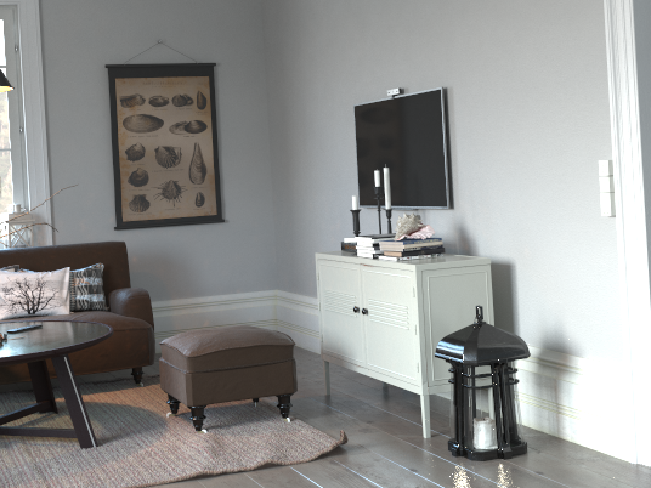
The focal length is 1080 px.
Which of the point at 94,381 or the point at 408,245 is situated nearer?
the point at 408,245

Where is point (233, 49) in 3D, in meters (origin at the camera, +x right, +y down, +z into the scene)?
(-0.66, -1.40, 7.66)

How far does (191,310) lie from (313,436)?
2.93 metres

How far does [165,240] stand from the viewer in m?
7.53

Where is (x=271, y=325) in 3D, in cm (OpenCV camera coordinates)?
(-39, 59, 782)

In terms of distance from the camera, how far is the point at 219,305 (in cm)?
768

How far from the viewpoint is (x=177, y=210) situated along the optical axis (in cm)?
752

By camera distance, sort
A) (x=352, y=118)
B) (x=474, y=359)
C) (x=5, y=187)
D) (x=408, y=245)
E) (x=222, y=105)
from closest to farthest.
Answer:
(x=474, y=359)
(x=408, y=245)
(x=352, y=118)
(x=5, y=187)
(x=222, y=105)

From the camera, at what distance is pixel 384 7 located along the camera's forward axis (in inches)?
233

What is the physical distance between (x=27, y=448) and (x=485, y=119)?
2593 millimetres

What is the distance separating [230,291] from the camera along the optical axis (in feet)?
25.3

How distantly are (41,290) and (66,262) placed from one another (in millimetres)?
400

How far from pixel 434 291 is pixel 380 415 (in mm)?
815

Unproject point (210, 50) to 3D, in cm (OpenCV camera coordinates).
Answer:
(-82, -138, 760)

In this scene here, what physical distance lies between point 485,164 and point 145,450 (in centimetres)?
203

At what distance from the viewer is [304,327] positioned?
7317 millimetres

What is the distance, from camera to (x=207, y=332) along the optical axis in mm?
5248

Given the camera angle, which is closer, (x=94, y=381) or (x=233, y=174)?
(x=94, y=381)

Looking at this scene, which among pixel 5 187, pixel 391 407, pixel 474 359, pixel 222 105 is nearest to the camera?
pixel 474 359

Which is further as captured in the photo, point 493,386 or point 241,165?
point 241,165

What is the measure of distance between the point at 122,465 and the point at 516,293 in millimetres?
1897

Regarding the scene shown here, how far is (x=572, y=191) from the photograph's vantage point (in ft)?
14.7

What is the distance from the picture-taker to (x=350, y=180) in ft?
21.4
